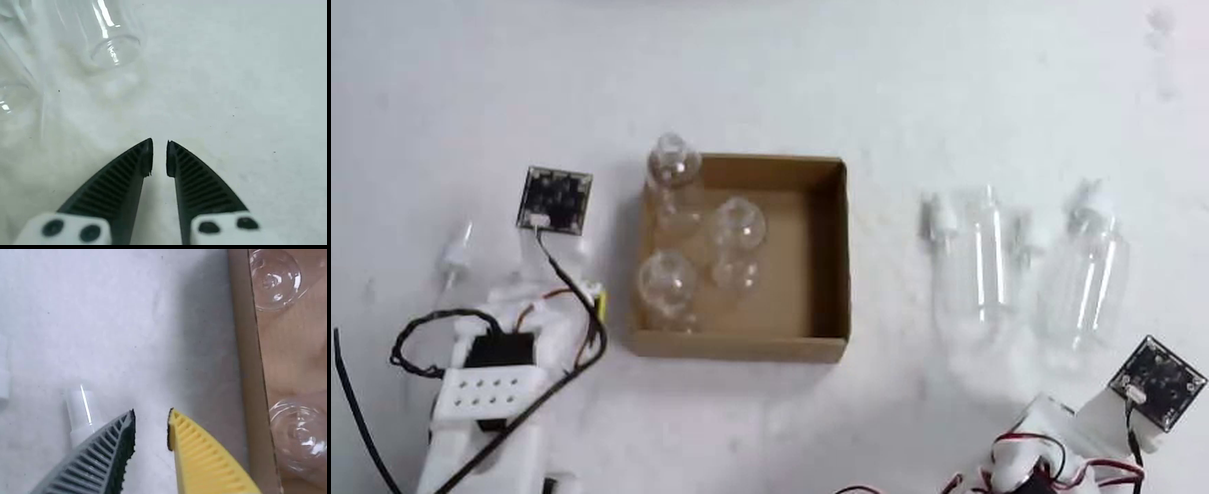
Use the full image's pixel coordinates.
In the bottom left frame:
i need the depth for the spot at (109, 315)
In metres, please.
Depth: 0.177 m.
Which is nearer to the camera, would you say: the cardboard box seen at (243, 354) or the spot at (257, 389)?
It looks like the spot at (257, 389) is nearer.
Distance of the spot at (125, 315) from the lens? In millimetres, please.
Somewhere near 176 mm.
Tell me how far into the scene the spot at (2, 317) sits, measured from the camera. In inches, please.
7.1 in or so.
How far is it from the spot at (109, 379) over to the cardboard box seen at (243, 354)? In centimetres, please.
Close to 8.2 cm.
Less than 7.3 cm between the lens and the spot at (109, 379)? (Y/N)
N.
